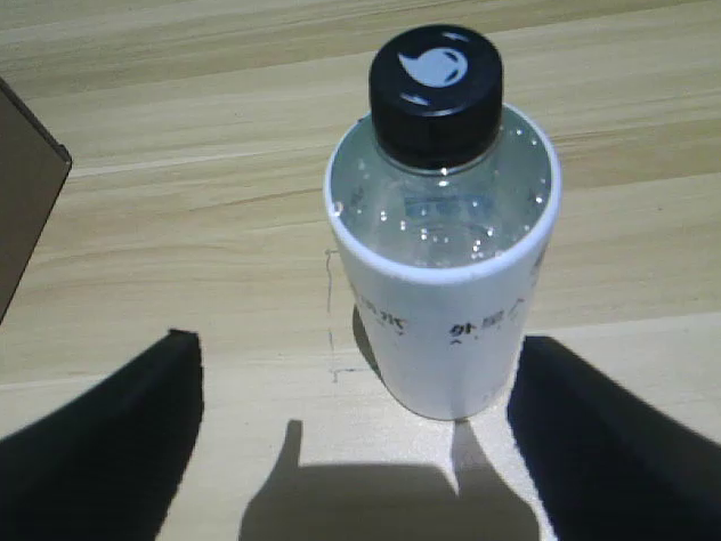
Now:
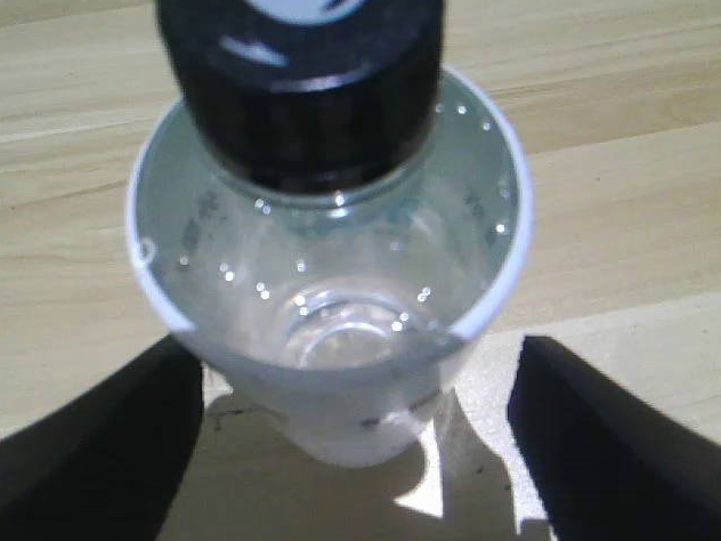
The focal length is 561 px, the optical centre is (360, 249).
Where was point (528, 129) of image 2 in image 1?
[600, 166]
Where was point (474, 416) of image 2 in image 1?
hidden
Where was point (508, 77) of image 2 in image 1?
[584, 123]
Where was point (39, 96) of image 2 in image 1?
[212, 130]
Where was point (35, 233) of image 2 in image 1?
[207, 230]
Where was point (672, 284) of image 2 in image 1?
[719, 298]
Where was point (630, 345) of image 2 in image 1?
[678, 344]
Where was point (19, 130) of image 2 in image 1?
[197, 155]
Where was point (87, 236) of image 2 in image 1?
[243, 234]
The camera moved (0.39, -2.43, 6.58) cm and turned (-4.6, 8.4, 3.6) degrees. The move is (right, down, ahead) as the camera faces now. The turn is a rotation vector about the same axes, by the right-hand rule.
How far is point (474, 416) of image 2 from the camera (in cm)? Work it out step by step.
Same point in image 1: hidden, so can't triangulate
Depth by eye ≈ 21.8 cm
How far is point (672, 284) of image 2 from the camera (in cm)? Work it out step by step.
Same point in image 1: (719, 298)
Lens distortion: small
Without the rotation = (719, 298) rotated by (4.6, -8.4, -3.6) degrees = (612, 232)
Shift in x = 612 - 672 = -60 px
Pixels from centre = 612 - 360 = 252 px
Depth = (focal length * move right - pixels from centre * move ahead) / shift = (561 * 0.39 - 252 * 6.58) / (-60) = (218.79 - 1658.16) / (-60) = -1439.37 / (-60) = 24.0 cm
